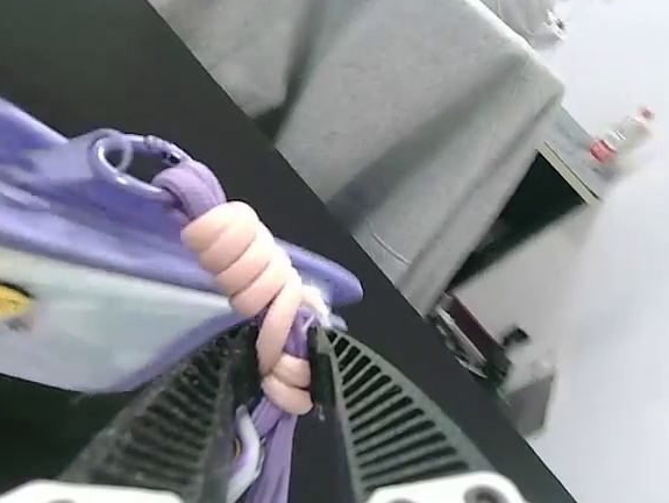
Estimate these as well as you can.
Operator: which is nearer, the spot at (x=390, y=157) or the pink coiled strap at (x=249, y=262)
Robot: pink coiled strap at (x=249, y=262)
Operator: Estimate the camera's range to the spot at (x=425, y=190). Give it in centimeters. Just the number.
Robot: 75
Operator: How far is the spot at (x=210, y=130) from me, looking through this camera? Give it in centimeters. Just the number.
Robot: 54
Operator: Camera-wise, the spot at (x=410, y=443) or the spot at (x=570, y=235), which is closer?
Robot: spot at (x=410, y=443)
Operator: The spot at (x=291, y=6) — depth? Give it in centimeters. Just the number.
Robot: 68
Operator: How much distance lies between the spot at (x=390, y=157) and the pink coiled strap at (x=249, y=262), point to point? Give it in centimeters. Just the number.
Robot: 66
